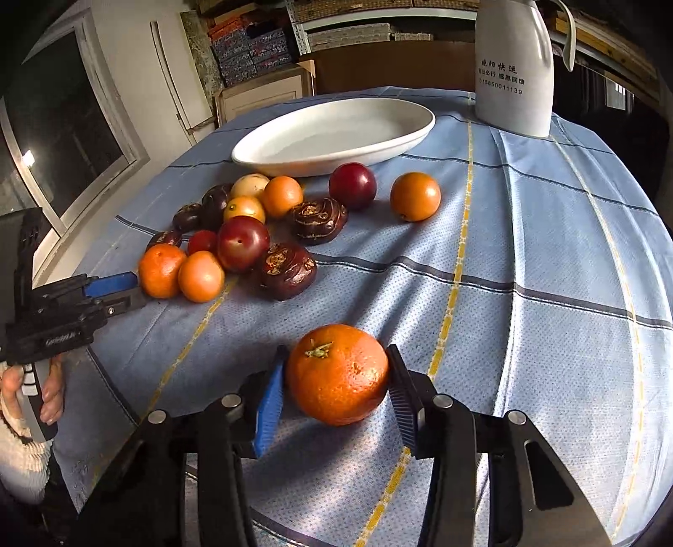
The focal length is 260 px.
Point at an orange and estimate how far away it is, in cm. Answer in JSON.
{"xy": [337, 367], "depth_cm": 9.8}
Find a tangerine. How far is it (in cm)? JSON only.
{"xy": [160, 264], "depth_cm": 16.2}
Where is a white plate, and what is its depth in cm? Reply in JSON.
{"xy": [309, 141], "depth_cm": 33.3}
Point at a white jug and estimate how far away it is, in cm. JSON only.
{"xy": [503, 97], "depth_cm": 26.4}
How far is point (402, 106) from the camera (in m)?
0.33
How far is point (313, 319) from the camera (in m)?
0.16
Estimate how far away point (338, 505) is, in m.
0.09
